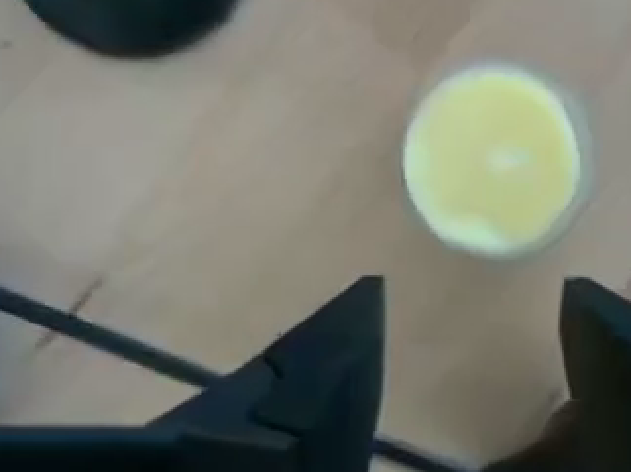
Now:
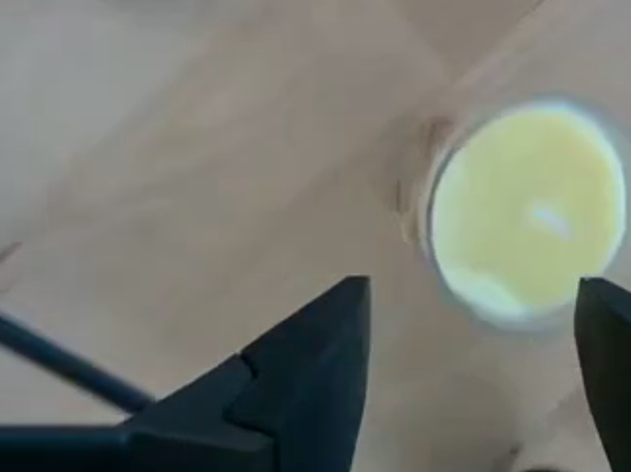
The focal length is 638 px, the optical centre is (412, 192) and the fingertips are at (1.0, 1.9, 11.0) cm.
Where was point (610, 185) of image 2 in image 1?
[557, 124]
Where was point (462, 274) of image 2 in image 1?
[448, 222]
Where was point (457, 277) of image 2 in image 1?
[444, 226]
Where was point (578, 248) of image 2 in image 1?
[542, 181]
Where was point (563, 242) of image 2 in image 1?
[527, 178]
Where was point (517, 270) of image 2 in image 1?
[494, 209]
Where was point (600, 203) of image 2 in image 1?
[552, 140]
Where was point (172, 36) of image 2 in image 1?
[192, 93]
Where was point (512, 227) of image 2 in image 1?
[479, 174]
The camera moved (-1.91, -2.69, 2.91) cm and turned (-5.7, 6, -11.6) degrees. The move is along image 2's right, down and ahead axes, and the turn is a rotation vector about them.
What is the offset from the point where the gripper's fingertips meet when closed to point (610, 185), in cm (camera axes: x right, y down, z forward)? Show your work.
Match in image 1: (557, 124)
Lens distortion: small
Corrected for the turn = (557, 124) rotated by (5.7, -6, 11.6) degrees = (507, 85)
Shift in x = 507 − 610 = -103 px
Pixels from centre = 507 − 412 = 95 px
Depth = (focal length × move right − pixels from centre × move ahead) / shift = (638 × (-1.91) − 95 × 2.91) / (-103) = (-1218.58 − 276.45) / (-103) = -1495.03 / (-103) = 14.5 cm
Right of the camera = (x − centre x) × depth / focal length = (610 − 412) × 14.5 / 638 = 4.5 cm
Down from the camera = (y − centre y) × depth / focal length = (185 − 192) × 14.5 / 638 = -0.2 cm
Offset = (right, down, depth) − fingertips = (4.5, -0.2, 14.5) − (1.0, 1.9, 11.0) = (3.5, -2.1, 3.5) cm
Between the fingers? no
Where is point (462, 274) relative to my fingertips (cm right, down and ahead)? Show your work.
Match in image 1: (448, 222)
Lens distortion: small
Corrected for the turn = (448, 222) rotated by (5.7, -6, 11.6) degrees = (381, 159)
Shift in y = 159 − 274 = -115 px
Pixels from centre = 159 − 192 = -33 px
Depth = (focal length × move down − pixels from centre × move ahead) / shift = (638 × (-2.69) − (-33) × 2.91) / (-115) = (-1716.22 − (-96.03)) / (-115) = -1620.19 / (-115) = 14.1 cm
Right of the camera = (x − centre x) × depth / focal length = (462 − 412) × 14.1 / 638 = 1.1 cm
Down from the camera = (y − centre y) × depth / focal length = (274 − 192) × 14.1 / 638 = 1.8 cm
Offset = (right, down, depth) − fingertips = (1.1, 1.8, 14.1) − (1.0, 1.9, 11.0) = (0.1, -0.1, 3.1) cm
Between the fingers? no
